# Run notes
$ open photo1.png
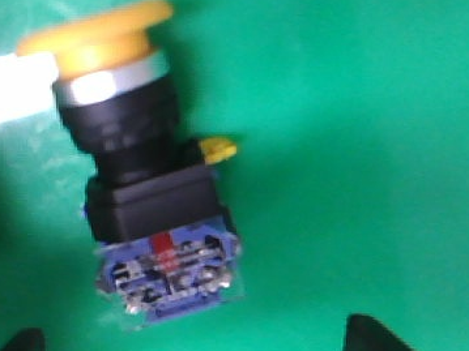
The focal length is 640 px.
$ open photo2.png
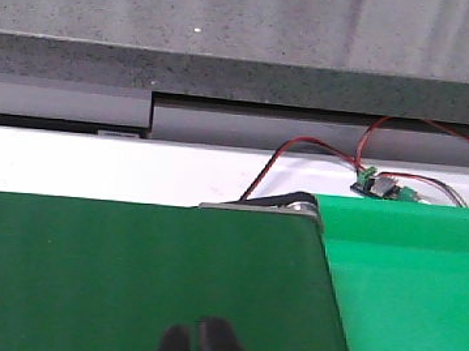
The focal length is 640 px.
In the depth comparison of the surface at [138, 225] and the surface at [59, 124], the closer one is the surface at [138, 225].
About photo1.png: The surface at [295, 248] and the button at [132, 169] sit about 6.0 cm from each other.
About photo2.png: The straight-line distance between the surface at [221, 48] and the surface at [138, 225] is 22.2 cm.
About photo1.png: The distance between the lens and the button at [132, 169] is 14.8 cm.
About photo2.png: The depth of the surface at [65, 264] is 34.6 cm.
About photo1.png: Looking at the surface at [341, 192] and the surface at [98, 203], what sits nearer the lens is the surface at [98, 203].
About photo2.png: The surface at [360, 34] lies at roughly 61.1 cm from the camera.
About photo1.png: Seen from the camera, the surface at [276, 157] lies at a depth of 17.7 cm.
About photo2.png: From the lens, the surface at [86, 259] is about 35.0 cm away.
